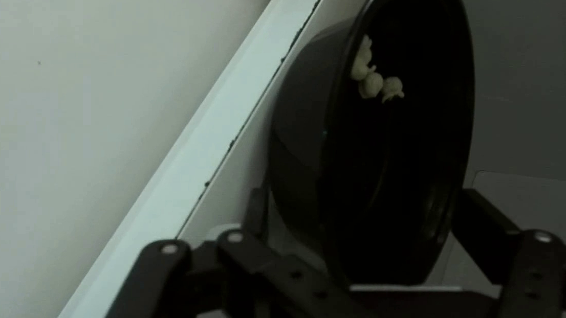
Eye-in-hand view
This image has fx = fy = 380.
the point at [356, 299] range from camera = 3.4 inches
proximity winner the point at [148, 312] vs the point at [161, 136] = the point at [148, 312]
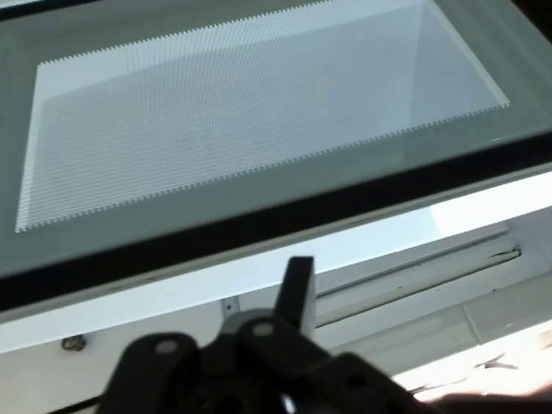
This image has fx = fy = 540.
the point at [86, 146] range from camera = 13.2 inches
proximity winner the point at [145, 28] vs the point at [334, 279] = the point at [145, 28]
